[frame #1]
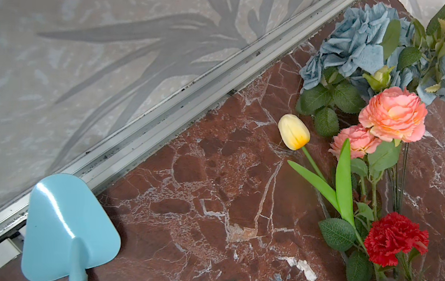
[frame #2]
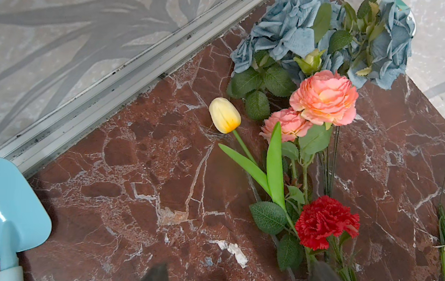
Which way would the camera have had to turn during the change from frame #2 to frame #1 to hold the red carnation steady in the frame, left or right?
right
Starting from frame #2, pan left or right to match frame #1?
left
